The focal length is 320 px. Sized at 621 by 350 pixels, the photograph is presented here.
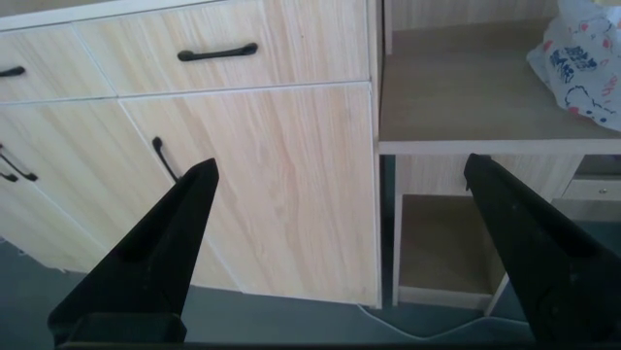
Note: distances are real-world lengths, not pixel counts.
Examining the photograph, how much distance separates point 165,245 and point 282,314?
2.962 feet

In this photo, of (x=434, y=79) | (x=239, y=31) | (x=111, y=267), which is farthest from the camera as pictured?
(x=434, y=79)

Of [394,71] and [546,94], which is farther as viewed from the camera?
[394,71]

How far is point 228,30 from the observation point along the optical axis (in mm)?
410

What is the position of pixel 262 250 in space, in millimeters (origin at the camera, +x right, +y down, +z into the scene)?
(-105, 162, 740)

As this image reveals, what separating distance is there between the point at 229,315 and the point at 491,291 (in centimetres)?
71.9

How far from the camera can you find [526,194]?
9.6cm

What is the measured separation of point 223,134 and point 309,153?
0.143 m

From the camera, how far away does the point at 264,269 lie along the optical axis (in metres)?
0.797

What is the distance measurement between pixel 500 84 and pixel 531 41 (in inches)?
6.42

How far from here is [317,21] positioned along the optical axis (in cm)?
38.7

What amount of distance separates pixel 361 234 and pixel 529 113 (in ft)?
1.181

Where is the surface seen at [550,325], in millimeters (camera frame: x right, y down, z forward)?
(63, 37, 81)

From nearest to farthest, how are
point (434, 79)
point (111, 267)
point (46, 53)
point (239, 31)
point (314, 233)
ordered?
1. point (111, 267)
2. point (239, 31)
3. point (46, 53)
4. point (434, 79)
5. point (314, 233)

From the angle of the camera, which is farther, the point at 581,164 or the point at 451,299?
the point at 451,299

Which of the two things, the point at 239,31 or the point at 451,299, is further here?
the point at 451,299

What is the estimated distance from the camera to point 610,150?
1.441ft

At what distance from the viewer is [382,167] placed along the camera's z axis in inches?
22.32

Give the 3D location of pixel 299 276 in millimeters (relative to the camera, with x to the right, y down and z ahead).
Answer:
(-21, 241, 798)

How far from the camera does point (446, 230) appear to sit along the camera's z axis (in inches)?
36.97

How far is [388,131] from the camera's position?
50.7 cm

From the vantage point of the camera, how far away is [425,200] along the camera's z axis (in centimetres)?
102.0

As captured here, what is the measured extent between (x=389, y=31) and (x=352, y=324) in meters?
0.740
